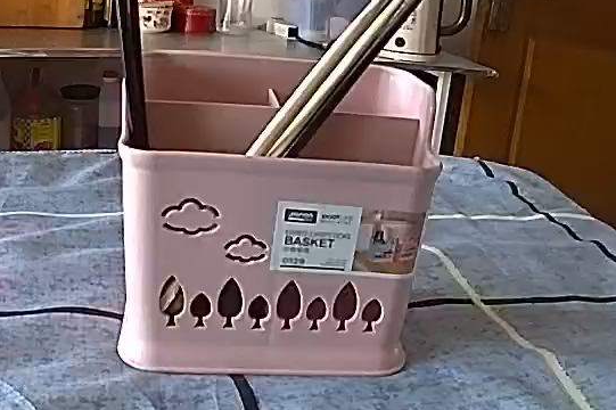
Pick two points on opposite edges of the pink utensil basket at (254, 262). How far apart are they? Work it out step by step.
Actual span ≈ 13.6 cm
Edge pixels: (124, 212), (425, 217)
Span in pixels = sqrt((425 - 124)^2 + (217 - 212)^2) = 301 px
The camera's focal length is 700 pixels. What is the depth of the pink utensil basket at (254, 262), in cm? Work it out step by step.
Depth = focal length * actual span / span in pixels = 700 * 13.6 / 301 = 31.6 cm
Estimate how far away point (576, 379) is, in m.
0.348
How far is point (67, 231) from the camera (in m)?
0.454
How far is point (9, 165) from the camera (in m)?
0.567
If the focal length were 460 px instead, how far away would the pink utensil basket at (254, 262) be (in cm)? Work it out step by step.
Depth = focal length * actual span / span in pixels = 460 * 13.6 / 301 = 20.8 cm
